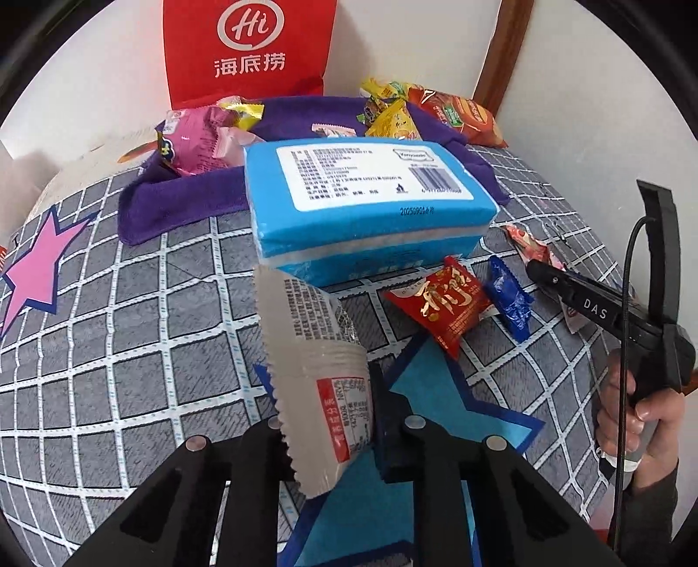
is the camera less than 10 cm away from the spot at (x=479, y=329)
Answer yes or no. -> no
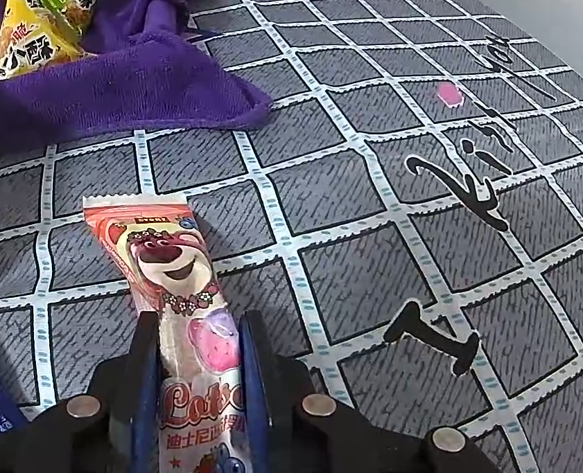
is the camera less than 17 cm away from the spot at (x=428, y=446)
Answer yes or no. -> yes
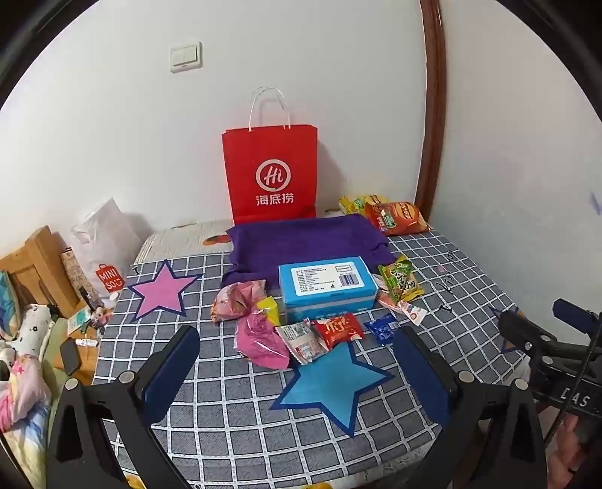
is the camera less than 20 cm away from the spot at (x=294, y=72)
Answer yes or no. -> no
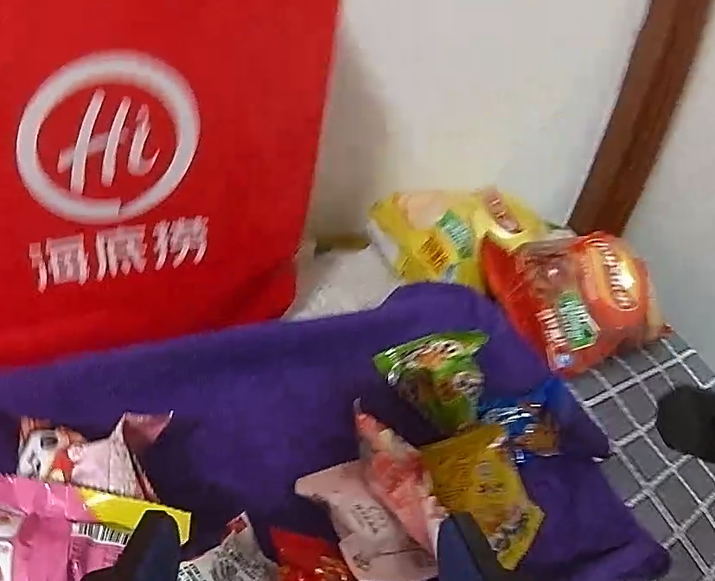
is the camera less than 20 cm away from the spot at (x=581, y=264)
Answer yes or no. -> no
